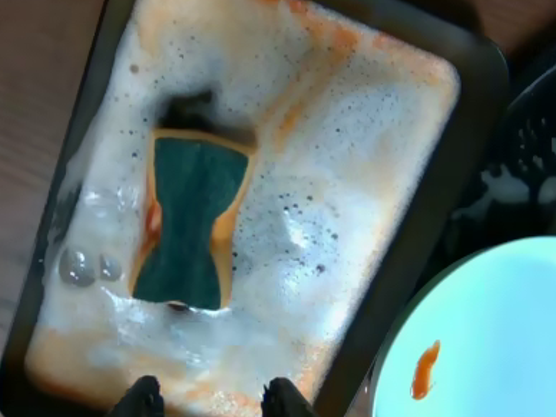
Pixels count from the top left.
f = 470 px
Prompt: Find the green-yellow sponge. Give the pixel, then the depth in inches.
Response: (187,224), 9 inches

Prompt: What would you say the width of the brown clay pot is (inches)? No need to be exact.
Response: not found

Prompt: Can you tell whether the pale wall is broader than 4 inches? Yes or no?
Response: not in this picture

